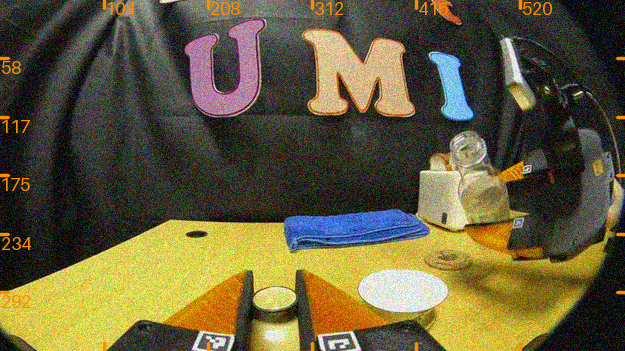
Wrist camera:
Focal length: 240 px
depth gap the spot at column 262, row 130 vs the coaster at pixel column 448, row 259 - 30.0 cm
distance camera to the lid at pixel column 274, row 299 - 11.3 cm
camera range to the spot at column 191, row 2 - 56.3 cm
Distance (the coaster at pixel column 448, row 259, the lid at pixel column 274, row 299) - 37.0 cm
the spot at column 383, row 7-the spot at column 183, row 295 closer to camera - the spot at column 183, row 295
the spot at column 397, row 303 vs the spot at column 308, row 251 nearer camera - the spot at column 397, row 303
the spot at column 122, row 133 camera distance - 49.7 cm
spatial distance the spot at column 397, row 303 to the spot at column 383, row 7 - 101.8 cm
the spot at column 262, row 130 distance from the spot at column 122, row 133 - 41.7 cm
